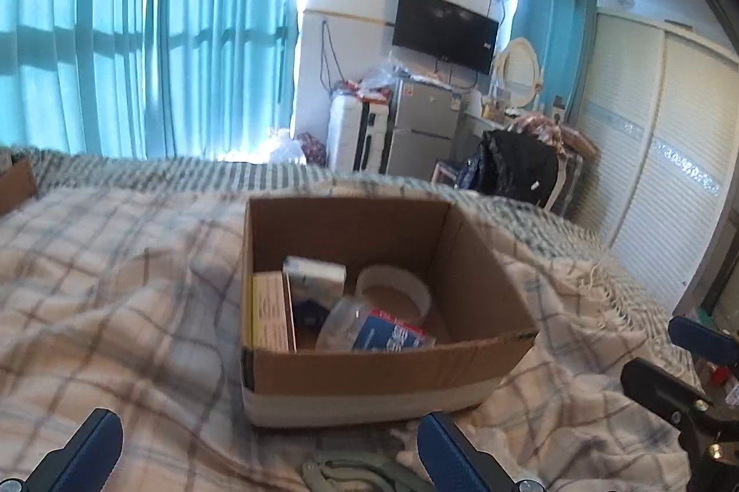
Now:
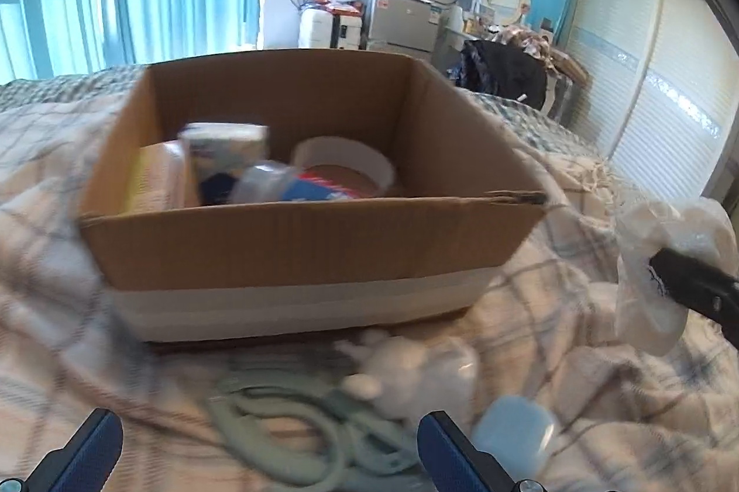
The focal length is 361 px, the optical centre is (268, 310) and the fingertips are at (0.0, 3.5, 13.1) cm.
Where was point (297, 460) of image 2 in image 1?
out of view
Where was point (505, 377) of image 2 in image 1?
[505, 452]
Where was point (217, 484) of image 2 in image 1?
out of view
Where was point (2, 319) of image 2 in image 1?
[142, 401]
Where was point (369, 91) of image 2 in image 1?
[414, 231]
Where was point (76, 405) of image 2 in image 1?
[207, 469]
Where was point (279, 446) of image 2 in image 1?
out of view
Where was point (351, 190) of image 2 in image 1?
[404, 321]
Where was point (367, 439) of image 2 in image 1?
out of view
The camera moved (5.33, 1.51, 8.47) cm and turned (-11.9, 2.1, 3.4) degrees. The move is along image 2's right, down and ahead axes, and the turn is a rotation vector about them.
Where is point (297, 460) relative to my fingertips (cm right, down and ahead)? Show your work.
Match in image 1: out of view, so can't triangulate
Depth by eye ≈ 16.6 cm
Right of the camera ≈ 1.4 cm
Down from the camera ≈ 7.3 cm
From the fingertips = (right, down, depth) - fingertips = (1.4, 7.3, 16.6) - (0.0, 3.5, 13.1) = (1.4, 3.8, 3.5) cm
Is that point where the fingertips would close? no
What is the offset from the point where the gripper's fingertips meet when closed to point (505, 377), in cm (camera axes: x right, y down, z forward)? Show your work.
Match in image 1: (505, 452)
Lens distortion: too large to triangulate
Depth by eye ≈ 18.3 cm
Right of the camera ≈ 14.5 cm
Down from the camera ≈ 4.1 cm
From the fingertips = (right, down, depth) - fingertips = (14.5, 4.1, 18.3) - (0.0, 3.5, 13.1) = (14.5, 0.6, 5.2) cm
Is that point where the fingertips would close? no
